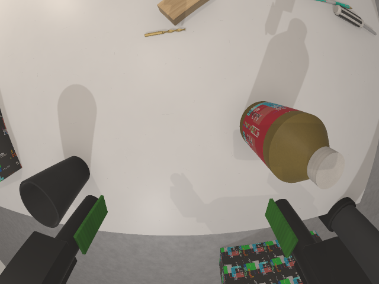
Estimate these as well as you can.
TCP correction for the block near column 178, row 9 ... 0.010 m left and 0.168 m up
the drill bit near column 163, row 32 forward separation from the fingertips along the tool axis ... 0.157 m
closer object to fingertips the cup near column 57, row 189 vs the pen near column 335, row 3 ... the cup
